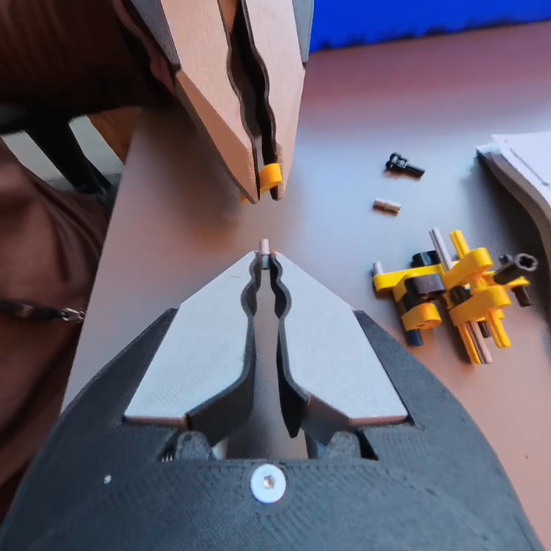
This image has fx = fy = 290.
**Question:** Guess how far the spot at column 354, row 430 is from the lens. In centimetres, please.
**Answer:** 6.3 cm

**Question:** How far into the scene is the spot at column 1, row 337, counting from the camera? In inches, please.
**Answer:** 8.0 in

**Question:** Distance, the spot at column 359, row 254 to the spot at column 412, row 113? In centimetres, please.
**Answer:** 11.9 cm

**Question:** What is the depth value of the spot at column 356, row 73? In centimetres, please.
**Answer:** 23.7 cm

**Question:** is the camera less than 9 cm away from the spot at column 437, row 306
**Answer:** no

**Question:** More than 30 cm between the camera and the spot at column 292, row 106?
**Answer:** no

